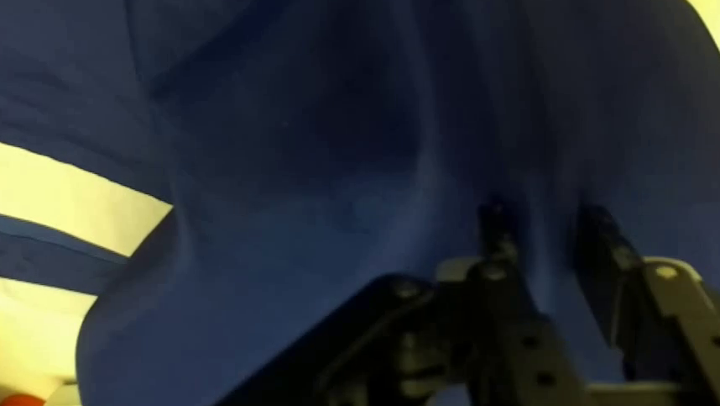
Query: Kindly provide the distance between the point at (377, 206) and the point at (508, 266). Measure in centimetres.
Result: ~4.8 cm
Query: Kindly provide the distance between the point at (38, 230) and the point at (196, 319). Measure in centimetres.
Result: ~16.3 cm
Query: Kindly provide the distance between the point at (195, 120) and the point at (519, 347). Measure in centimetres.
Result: ~10.5 cm
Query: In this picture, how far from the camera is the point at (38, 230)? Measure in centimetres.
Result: I'd say 31.1 cm.
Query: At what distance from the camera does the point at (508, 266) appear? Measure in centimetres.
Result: About 12.9 cm.
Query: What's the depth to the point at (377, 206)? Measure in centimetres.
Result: It's roughly 16.7 cm from the lens.
